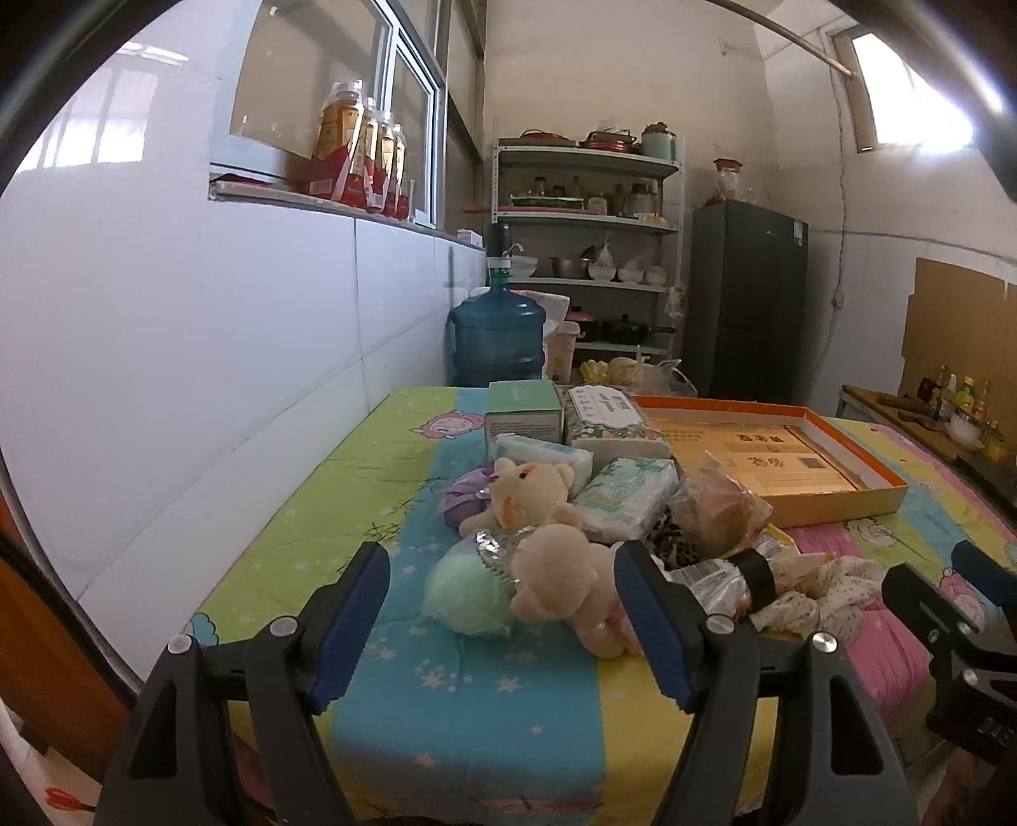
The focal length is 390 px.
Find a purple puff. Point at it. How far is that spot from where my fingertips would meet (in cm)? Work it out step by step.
Where the fingertips would meet: at (503, 546), depth ~ 13.1 cm
Purple puff: at (468, 496), depth ~ 27.3 cm
Forward = object depth - fingertip depth = 27.3 - 13.1 = 14.2 cm
Right of the fingertips ~ -2.5 cm
Down from the fingertips ~ 0.2 cm
Total distance = sqrt(forward**2 + right**2 + down**2) = sqrt(14.2**2 + (-2.5)**2 + 0.2**2) = 14.4 cm
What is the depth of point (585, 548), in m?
0.174
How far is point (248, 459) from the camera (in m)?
0.252
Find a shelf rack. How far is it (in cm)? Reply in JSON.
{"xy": [585, 254], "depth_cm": 197.6}
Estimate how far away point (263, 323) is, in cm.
26.1
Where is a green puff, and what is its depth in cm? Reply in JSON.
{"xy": [464, 595], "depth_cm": 17.5}
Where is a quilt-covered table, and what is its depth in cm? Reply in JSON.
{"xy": [496, 706], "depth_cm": 15.8}
